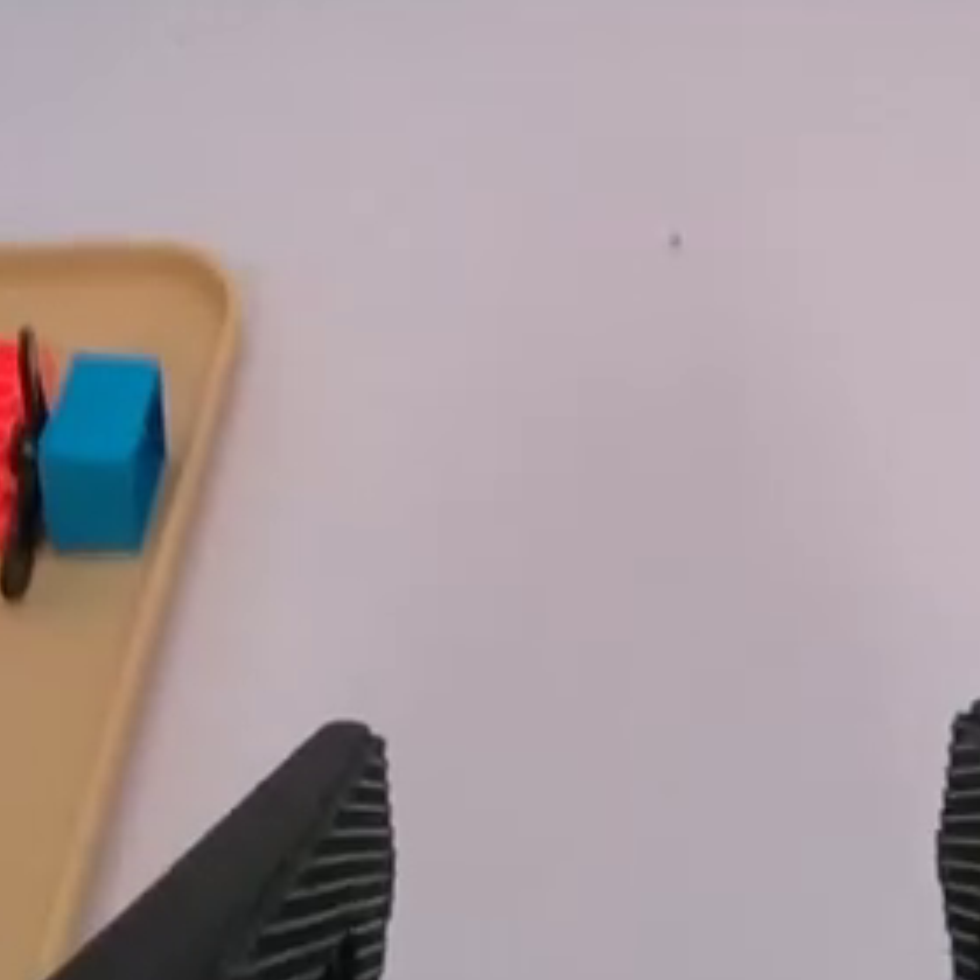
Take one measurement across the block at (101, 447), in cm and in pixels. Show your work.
Actual size ≈ 4.3 cm
Opposite edges: (101, 355), (101, 551)
Size in the image = 551 − 355 = 196 px
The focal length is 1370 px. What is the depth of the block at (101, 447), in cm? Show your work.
Depth = focal length × actual size / size in the image = 1370 × 4.3 / 196 = 30.1 cm
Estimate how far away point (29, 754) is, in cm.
26.7
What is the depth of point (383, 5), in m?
0.510
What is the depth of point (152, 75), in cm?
47.1
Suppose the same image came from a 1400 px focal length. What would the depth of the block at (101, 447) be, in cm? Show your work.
Depth = focal length × actual size / size in the image = 1400 × 4.3 / 196 = 30.7 cm
